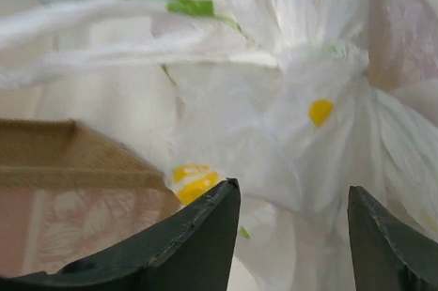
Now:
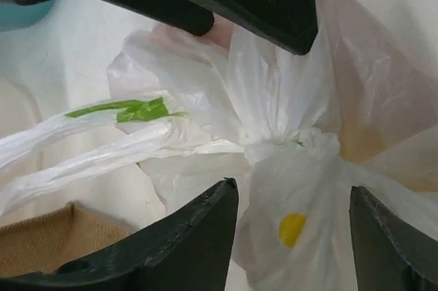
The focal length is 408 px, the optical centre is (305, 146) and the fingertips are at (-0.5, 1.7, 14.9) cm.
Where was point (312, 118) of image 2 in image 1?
[349, 33]
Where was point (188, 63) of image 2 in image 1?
out of view
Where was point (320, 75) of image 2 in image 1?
out of view
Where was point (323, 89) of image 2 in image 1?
[361, 11]
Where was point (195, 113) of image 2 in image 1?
[241, 14]
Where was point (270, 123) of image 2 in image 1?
[309, 33]
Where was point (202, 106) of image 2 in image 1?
[249, 8]
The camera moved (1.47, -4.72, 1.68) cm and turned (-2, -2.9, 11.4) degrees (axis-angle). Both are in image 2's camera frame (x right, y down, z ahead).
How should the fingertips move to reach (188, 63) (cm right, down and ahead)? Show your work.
Same point in image 1: out of view, so can't triangulate
Depth by eye ≈ 18.7 cm
Right of the camera = (x − centre x) × depth ÷ focal length = (188 − 305) × 18.7 ÷ 408 = -5.4 cm
Down from the camera = (y − centre y) × depth ÷ focal length = (63 − 146) × 18.7 ÷ 408 = -3.8 cm
From the fingertips = (right, down, depth) − fingertips = (-5.4, -3.8, 18.7) − (-0.5, 1.7, 14.9) = (-4.9, -5.5, 3.8) cm
If I closed now, would that point be between the fingertips? no
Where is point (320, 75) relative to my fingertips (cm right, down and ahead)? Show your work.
Same point in image 1: out of view, so can't triangulate
Depth by eye ≈ 17.0 cm
Right of the camera = (x − centre x) × depth ÷ focal length = (320 − 305) × 17.0 ÷ 408 = 0.6 cm
Down from the camera = (y − centre y) × depth ÷ focal length = (75 − 146) × 17.0 ÷ 408 = -3.0 cm
From the fingertips = (right, down, depth) − fingertips = (0.6, -3.0, 17.0) − (-0.5, 1.7, 14.9) = (1.1, -4.7, 2.1) cm
If I closed now, would that point be between the fingertips? no
